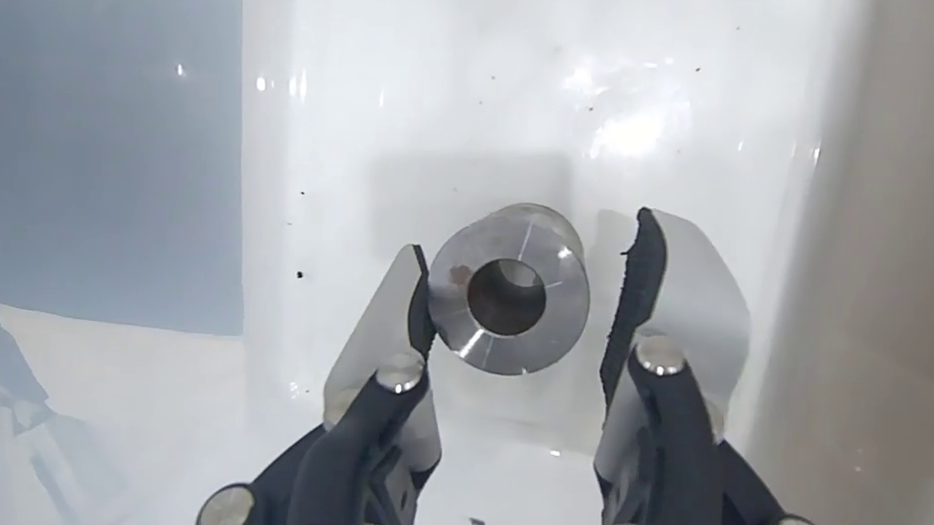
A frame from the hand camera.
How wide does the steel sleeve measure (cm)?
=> 3.7 cm.
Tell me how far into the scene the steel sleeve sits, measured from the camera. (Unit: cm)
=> 11.6 cm.
